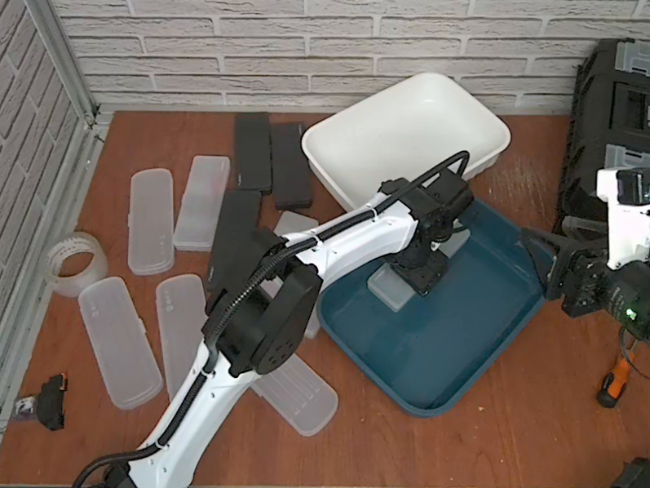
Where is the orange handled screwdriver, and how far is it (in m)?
(612, 387), 0.850 m
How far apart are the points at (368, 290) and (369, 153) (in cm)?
30.6
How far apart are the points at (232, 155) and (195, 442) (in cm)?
59.8
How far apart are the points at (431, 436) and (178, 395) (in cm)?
38.9
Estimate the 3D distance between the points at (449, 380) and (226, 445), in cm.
33.1
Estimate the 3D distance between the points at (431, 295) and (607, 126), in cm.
40.9
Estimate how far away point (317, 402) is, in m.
0.850
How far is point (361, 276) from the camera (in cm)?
97.5
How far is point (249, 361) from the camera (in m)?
0.589
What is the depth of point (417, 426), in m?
0.845
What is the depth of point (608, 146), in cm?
94.2
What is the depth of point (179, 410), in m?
0.617
